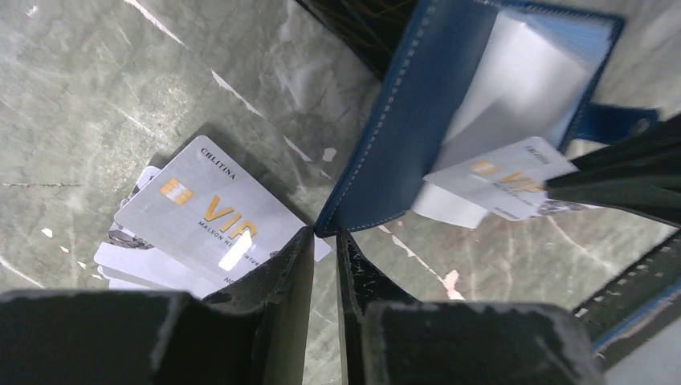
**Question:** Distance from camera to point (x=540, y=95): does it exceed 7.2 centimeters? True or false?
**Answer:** true

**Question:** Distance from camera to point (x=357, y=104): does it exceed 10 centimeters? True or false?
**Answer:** true

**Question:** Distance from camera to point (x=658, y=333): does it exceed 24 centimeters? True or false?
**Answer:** true

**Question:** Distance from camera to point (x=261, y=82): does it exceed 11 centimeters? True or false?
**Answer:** true

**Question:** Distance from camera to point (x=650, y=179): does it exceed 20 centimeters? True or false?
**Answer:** false

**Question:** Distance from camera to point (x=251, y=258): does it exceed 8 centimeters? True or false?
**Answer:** true

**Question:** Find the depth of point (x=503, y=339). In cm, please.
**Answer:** about 3.1 centimeters

